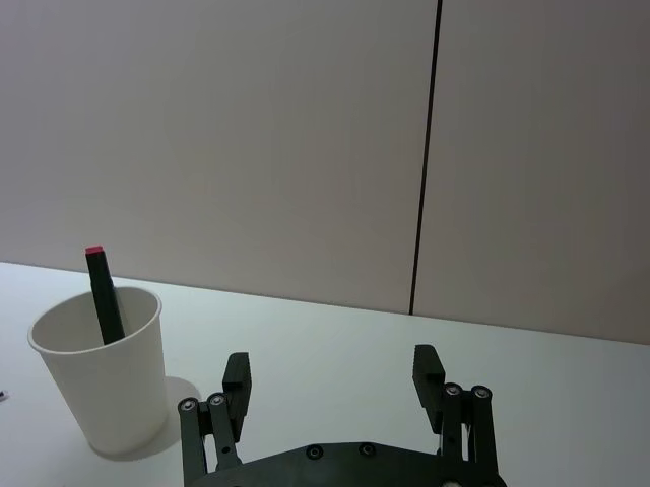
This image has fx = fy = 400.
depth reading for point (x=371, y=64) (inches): 16.0
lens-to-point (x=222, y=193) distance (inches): 20.0
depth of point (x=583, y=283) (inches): 17.6
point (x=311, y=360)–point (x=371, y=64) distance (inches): 12.5
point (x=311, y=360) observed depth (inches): 17.2
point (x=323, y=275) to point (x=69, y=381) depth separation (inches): 9.7
